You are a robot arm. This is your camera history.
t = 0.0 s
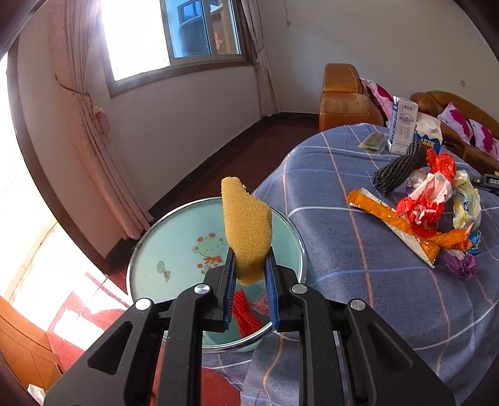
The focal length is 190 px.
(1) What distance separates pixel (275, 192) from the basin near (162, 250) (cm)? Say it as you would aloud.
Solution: Twenty-one centimetres
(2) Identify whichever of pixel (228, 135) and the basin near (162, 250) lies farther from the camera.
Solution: Pixel (228, 135)
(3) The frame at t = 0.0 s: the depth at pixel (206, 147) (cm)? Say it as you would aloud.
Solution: One hundred fifty-nine centimetres
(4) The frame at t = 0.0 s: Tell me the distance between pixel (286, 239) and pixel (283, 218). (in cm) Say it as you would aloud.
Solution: Three centimetres
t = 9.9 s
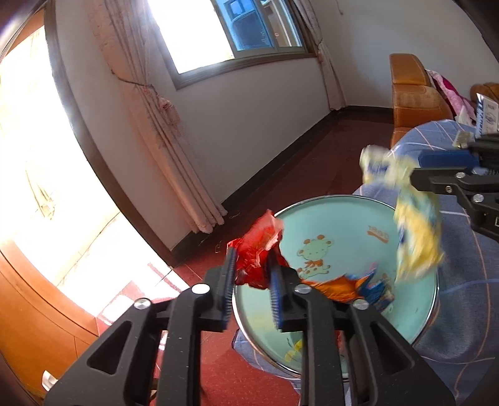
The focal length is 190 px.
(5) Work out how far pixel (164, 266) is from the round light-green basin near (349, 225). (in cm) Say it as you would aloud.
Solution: One hundred twenty-one centimetres
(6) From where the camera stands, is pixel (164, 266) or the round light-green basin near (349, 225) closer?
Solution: The round light-green basin near (349, 225)
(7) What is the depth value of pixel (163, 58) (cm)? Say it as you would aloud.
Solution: Seventy-two centimetres
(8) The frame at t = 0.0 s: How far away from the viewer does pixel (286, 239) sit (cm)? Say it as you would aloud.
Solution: Twenty-four centimetres
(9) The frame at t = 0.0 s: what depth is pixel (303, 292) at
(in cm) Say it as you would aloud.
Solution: Seven centimetres
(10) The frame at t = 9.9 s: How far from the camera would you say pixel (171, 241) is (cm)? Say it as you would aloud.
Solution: One hundred four centimetres
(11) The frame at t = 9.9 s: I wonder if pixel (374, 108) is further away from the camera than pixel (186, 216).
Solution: Yes
